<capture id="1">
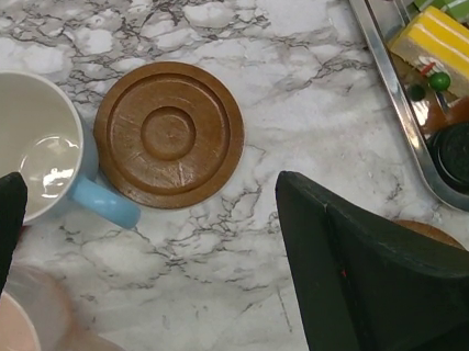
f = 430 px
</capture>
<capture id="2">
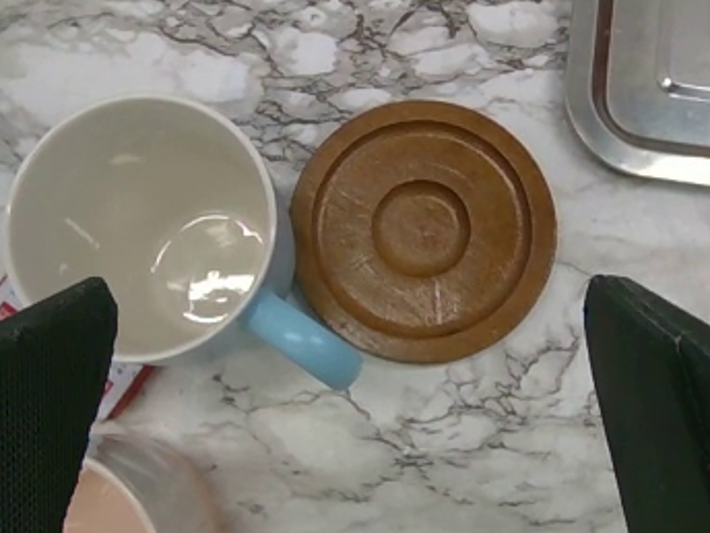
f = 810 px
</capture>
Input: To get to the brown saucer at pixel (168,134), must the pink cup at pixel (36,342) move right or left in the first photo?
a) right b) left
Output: a
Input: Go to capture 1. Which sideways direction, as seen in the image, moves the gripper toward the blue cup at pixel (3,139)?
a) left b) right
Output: a
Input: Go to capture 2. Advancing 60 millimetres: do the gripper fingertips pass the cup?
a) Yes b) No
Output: b
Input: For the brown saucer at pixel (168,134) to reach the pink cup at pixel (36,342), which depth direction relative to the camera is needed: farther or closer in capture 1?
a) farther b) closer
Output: b
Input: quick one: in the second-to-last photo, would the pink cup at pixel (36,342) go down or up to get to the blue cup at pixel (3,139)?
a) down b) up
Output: b
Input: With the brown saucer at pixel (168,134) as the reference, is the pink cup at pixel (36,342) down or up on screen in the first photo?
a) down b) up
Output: a
